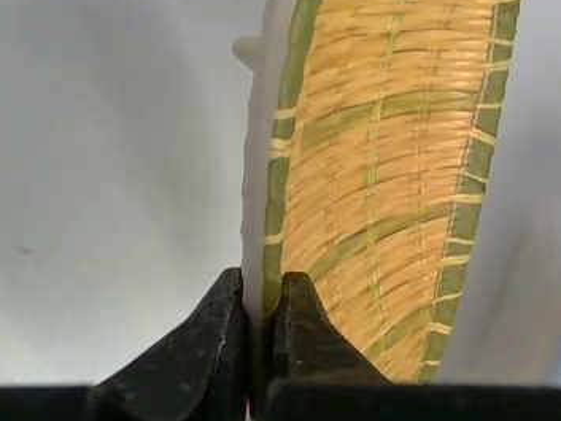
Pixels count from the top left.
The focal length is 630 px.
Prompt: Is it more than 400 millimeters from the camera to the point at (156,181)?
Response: nope

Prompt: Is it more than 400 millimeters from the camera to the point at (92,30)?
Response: nope

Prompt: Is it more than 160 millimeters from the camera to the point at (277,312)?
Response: nope

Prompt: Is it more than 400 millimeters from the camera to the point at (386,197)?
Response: nope

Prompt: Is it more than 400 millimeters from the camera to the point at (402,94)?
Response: nope

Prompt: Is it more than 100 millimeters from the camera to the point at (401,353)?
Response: yep

